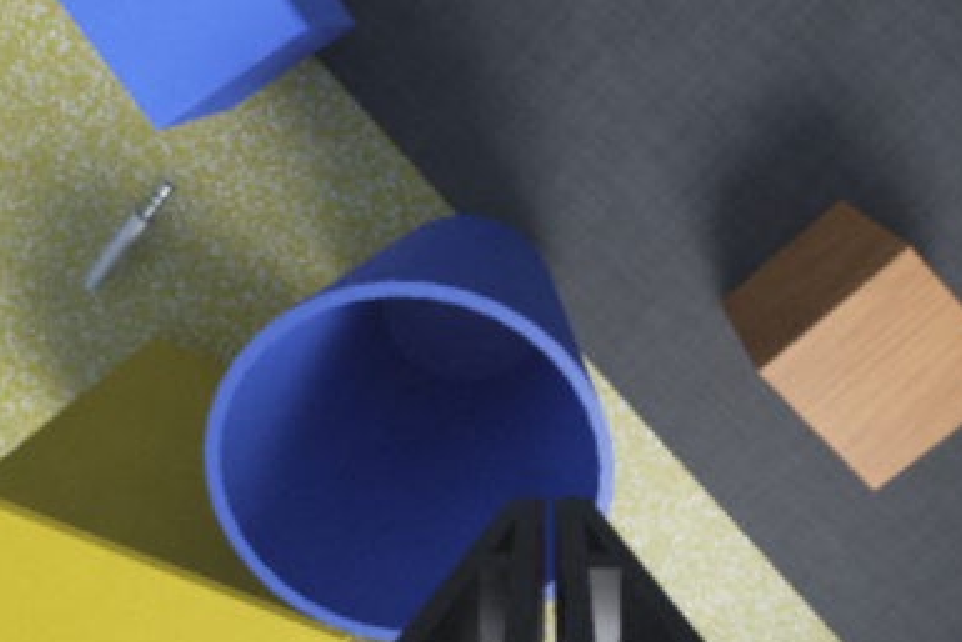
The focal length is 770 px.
Is my hand nearer to the spot at (693, 395) or to the cup?
Answer: The cup.
Identify the one nearer the gripper fingertips: the block at (113, 563) or the plug.
Answer: The block.
What is the fingertip distance to the cube at (865, 343)? A rough figure will do.
Answer: 129 mm.
